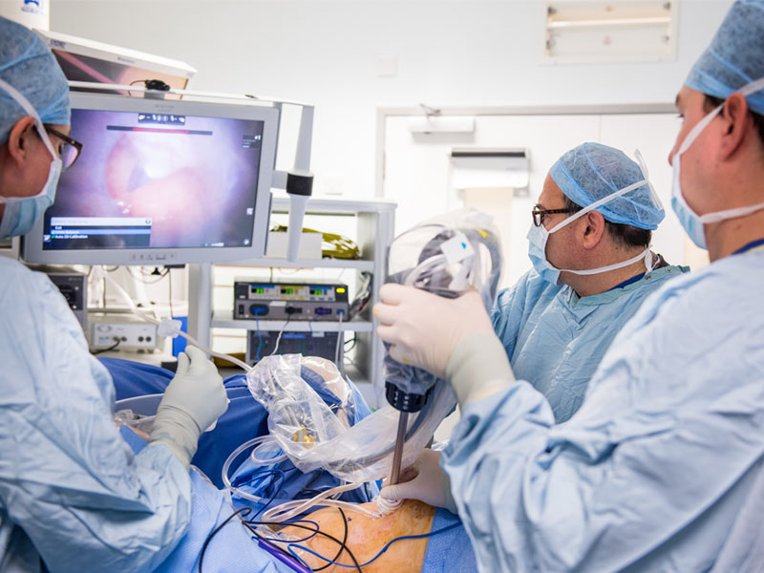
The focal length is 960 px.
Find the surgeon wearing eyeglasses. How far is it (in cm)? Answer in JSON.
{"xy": [581, 271], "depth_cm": 187.8}
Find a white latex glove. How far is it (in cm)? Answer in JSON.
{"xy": [189, 404], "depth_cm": 160.6}
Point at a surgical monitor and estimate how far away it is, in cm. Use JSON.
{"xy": [161, 184], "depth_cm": 197.1}
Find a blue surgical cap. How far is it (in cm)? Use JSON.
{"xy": [604, 181], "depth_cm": 184.7}
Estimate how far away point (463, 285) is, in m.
1.434
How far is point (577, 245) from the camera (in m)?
1.881
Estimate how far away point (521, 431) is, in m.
1.291
